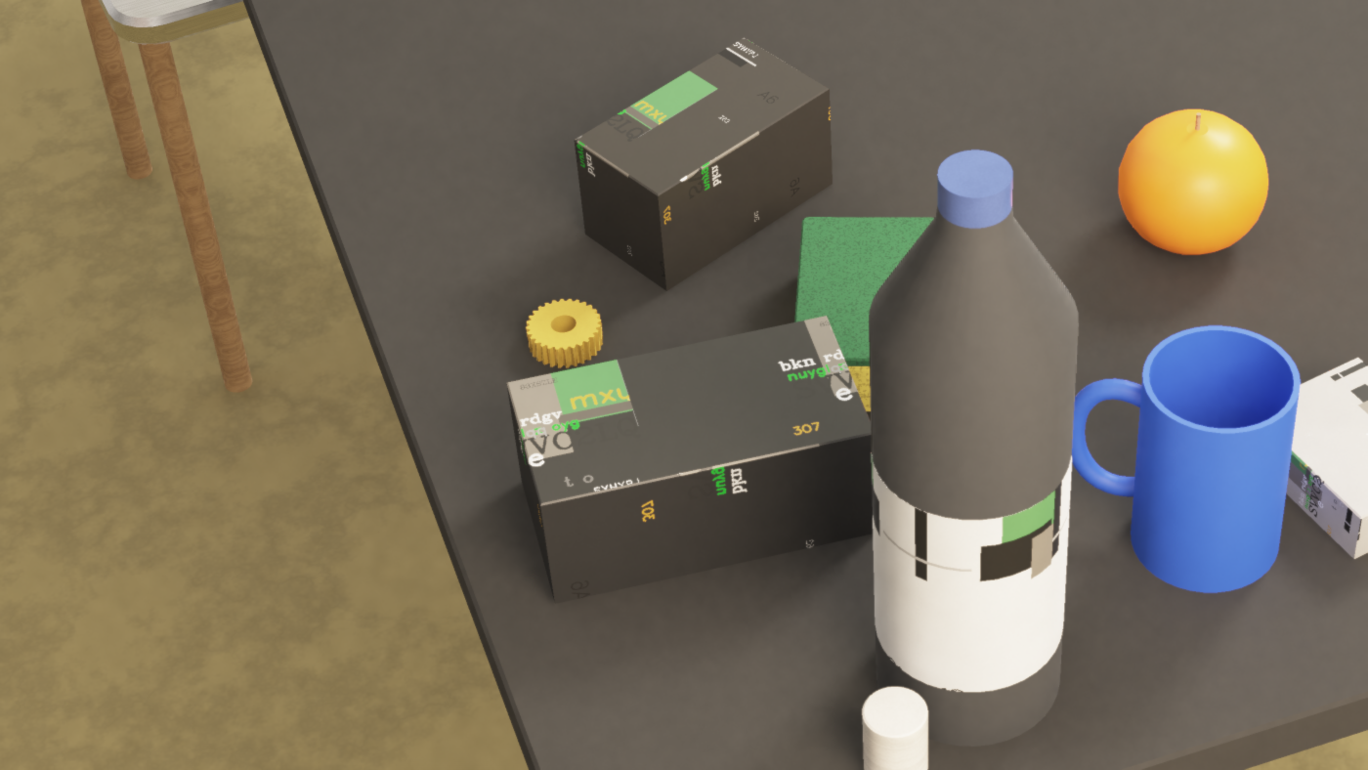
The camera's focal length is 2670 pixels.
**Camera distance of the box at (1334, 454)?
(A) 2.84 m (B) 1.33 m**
(B) 1.33 m

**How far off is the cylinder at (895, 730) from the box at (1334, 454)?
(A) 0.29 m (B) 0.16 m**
(A) 0.29 m

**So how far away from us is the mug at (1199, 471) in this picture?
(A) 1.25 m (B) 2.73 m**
(A) 1.25 m

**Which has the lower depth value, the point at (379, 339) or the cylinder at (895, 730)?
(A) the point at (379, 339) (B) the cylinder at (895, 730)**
(B) the cylinder at (895, 730)

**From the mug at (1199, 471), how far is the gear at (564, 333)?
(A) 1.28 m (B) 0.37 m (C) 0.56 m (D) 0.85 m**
(B) 0.37 m

